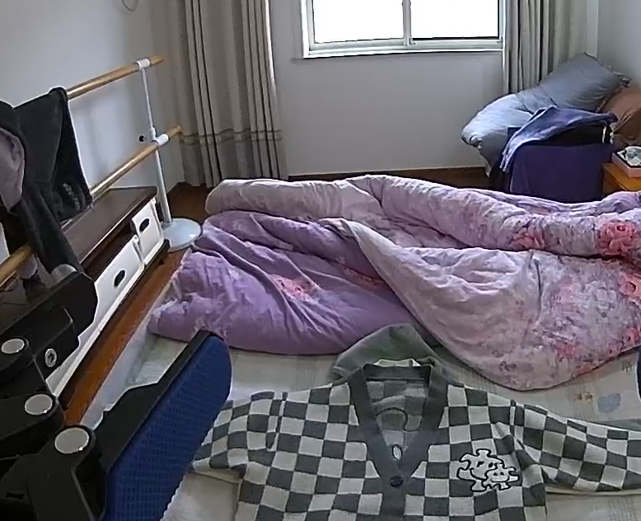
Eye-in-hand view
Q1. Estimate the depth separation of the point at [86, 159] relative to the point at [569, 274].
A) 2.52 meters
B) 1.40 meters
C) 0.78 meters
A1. B) 1.40 meters

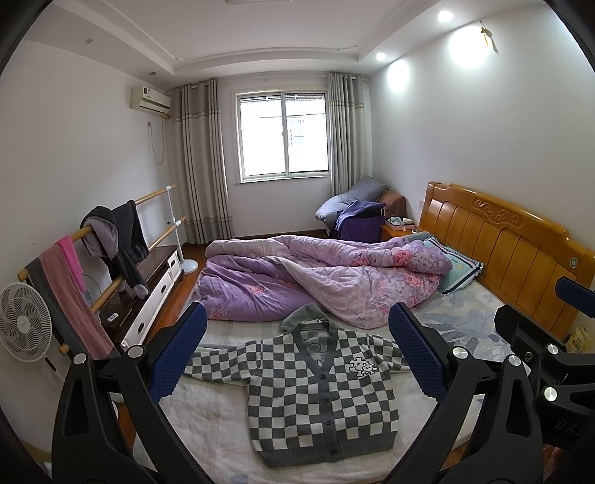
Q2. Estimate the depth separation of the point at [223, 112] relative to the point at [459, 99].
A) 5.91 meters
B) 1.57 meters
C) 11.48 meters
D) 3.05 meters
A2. B) 1.57 meters

